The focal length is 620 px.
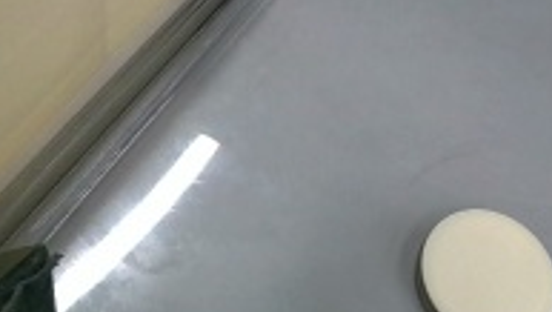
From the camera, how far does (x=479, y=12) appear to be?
199 mm

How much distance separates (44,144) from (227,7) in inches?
2.57

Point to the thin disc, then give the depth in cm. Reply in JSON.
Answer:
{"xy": [487, 276], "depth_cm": 14.6}

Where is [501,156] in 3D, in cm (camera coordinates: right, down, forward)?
(6.2, 0.0, 17.2)

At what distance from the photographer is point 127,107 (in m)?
0.16

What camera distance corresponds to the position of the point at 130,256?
0.450 ft

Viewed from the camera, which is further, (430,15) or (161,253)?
(430,15)

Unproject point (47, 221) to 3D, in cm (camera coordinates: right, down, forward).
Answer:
(-5.1, 1.5, 13.7)

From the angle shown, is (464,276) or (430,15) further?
(430,15)

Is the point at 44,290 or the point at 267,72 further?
the point at 267,72

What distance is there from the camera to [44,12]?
12.0 centimetres

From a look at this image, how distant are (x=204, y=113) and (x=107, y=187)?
0.03 m

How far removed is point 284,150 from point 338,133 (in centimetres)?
1.6

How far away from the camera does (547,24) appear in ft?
0.66

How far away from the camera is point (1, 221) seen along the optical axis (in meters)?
0.14

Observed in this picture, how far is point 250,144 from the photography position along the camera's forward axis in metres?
0.16

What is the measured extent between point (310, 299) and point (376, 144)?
0.05 m

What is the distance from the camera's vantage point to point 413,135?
17.0 centimetres
